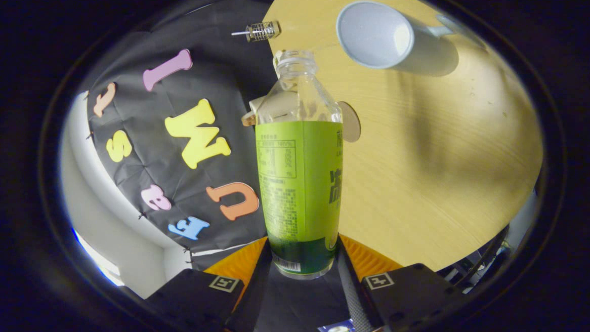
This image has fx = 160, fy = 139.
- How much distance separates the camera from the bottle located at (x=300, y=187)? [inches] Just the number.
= 3.5
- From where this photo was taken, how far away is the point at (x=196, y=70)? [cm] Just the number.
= 52.6
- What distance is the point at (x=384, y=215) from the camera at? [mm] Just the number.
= 345
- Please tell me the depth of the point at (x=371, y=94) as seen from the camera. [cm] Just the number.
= 23.4
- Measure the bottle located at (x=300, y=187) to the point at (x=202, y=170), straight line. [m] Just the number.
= 0.913
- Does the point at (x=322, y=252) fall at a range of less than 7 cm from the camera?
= No.
